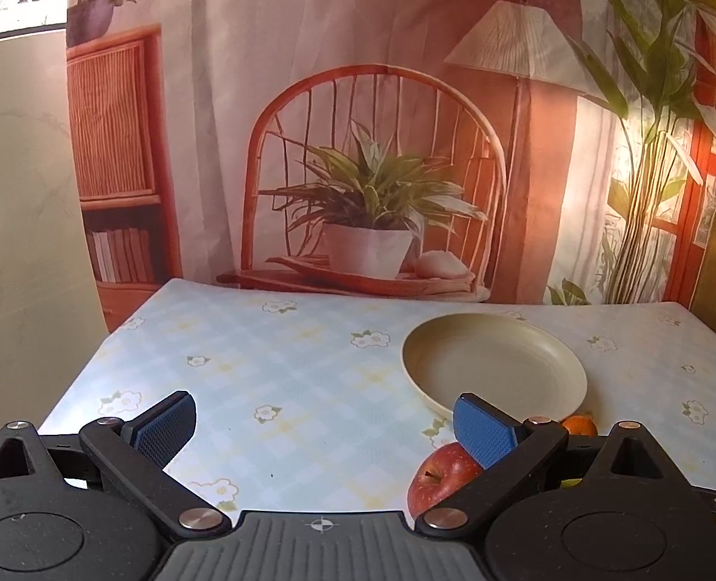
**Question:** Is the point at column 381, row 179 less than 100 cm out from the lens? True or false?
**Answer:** true

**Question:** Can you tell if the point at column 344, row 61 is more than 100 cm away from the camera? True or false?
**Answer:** false

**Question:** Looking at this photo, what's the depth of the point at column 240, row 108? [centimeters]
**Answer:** 56.0 cm

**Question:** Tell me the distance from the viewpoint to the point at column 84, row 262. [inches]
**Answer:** 32.3 in

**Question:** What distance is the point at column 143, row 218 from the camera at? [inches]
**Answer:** 24.9 in

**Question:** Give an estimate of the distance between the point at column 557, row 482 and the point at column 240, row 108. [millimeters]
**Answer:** 611 mm

